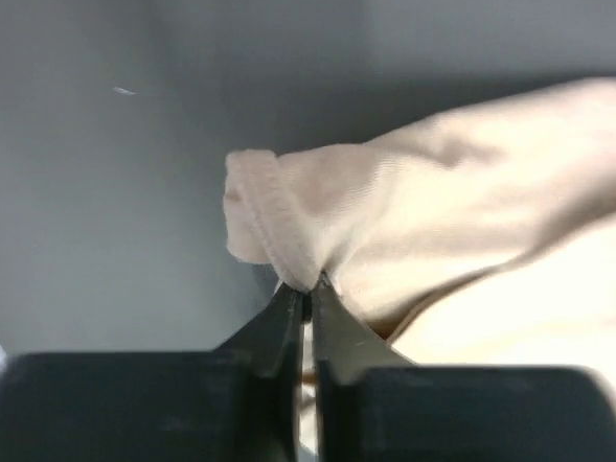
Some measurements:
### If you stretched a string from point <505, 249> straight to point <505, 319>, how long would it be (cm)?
4.0 centimeters

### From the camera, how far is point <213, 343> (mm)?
245 millimeters

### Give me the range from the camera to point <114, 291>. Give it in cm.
22.2 centimeters

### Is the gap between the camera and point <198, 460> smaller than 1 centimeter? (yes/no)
no

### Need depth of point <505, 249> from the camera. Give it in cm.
17.5 centimeters

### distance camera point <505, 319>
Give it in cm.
19.4 centimeters

